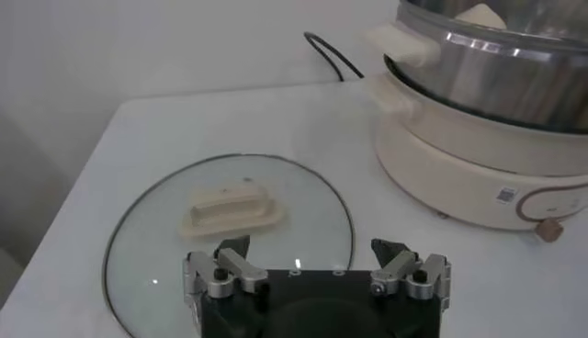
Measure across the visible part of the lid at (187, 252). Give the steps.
True span ≈ 29.2 cm
Edges: (104, 289), (333, 188)
Apparent span = √((333 − 104)² + (289 − 188)²) = 250 px
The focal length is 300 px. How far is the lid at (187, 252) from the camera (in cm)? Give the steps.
Depth = focal length × true span / apparent span = 300 × 29.2 / 250 = 35.0 cm
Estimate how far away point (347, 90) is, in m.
0.65
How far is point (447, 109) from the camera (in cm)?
30.9
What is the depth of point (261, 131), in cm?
52.8
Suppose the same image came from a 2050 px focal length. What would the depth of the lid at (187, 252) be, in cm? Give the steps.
Depth = focal length × true span / apparent span = 2050 × 29.2 / 250 = 239.4 cm
